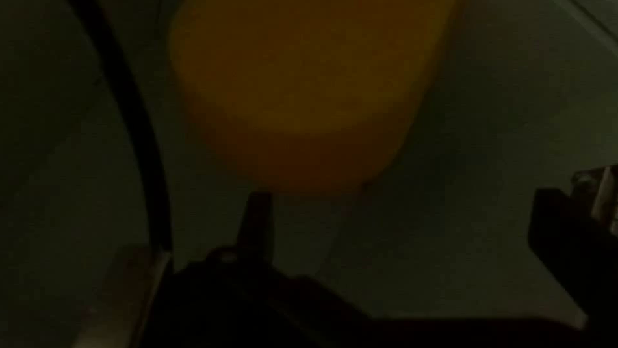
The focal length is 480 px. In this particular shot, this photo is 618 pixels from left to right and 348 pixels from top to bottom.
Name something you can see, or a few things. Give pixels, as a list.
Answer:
- cable (128, 94)

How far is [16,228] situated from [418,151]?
0.300m

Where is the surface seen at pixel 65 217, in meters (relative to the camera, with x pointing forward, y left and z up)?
(0.363, 0.182, -0.032)

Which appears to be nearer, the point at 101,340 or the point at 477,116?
the point at 101,340

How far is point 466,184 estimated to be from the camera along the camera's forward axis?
0.979ft

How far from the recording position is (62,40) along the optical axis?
0.281 metres

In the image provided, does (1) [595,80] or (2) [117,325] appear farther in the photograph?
(1) [595,80]

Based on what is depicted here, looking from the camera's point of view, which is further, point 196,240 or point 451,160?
point 196,240

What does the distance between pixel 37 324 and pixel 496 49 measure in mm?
337

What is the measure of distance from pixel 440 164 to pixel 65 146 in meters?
0.283

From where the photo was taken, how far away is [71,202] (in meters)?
0.366

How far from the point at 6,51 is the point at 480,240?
26.6 centimetres

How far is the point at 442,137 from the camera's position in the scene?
329mm

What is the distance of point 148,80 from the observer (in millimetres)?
400

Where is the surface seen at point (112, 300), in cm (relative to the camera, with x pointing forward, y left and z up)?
(9.9, 4.0, -2.6)

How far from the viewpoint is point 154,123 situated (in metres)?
0.396

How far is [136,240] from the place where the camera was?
0.377 m

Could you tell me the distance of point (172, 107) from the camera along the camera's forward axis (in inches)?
15.82
